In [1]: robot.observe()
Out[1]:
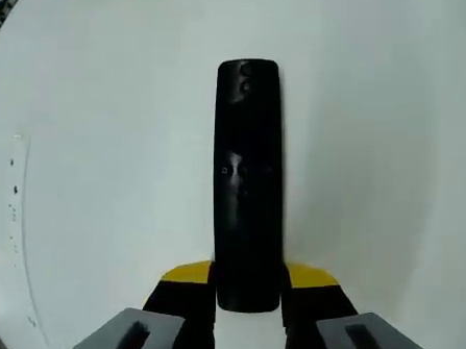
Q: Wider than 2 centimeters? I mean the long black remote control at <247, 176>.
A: Yes
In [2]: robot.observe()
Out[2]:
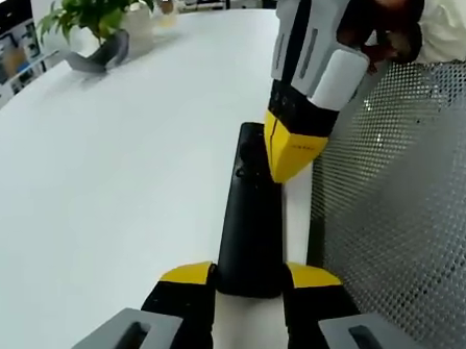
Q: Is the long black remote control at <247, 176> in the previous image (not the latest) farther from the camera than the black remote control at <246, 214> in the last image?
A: No
